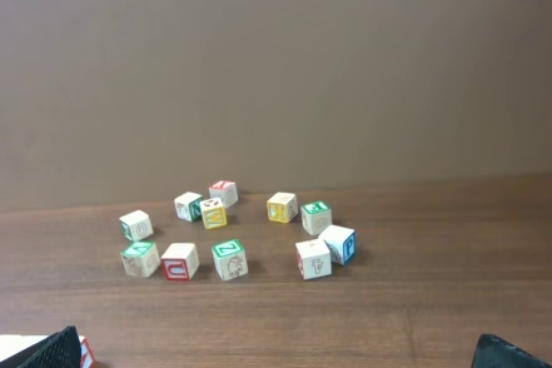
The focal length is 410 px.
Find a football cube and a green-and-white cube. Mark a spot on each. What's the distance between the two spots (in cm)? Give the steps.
Football cube: pixel (312, 249), depth ≈ 42.3 cm
Green-and-white cube: pixel (228, 249), depth ≈ 44.3 cm
Gap in the image plane ≈ 8.9 cm
Depth gap = 44.3 − 42.3 = 2.0 cm
Distance = √(gap in the image plane² + depth gap²) = √(8.9² + 2.0²) = 9.1 cm
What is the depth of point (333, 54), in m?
0.549
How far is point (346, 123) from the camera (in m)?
0.590
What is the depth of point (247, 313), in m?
0.390
